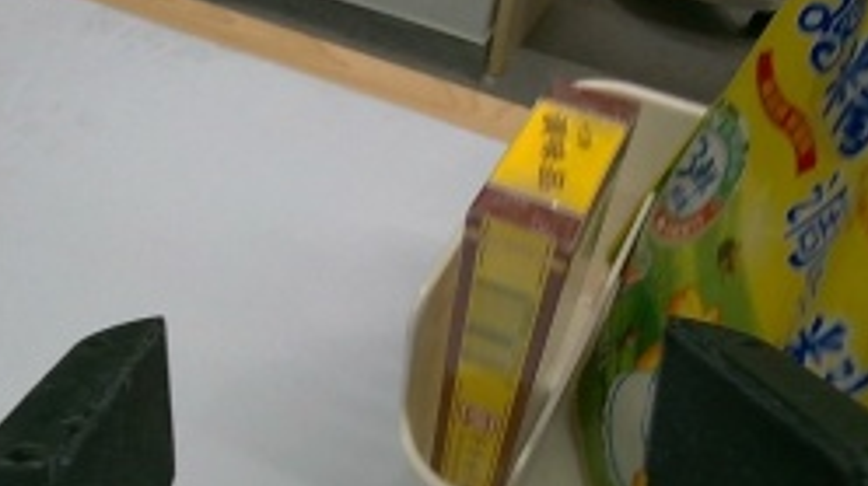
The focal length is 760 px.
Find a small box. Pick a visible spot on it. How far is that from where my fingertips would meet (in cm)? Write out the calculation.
Where the fingertips would meet: at (408, 361), depth ≈ 11.2 cm
Small box: at (537, 204), depth ≈ 16.1 cm
Ahead = object depth - fingertip depth = 16.1 - 11.2 = 4.9 cm
Right of the fingertips ≈ 3.1 cm
Down from the fingertips ≈ -3.0 cm
Total distance = √(ahead² + right² + down²) = √(4.9² + 3.1² + (-3.0)²) = 6.5 cm
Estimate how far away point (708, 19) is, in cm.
164.7
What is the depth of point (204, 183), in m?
0.352
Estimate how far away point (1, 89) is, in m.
0.393
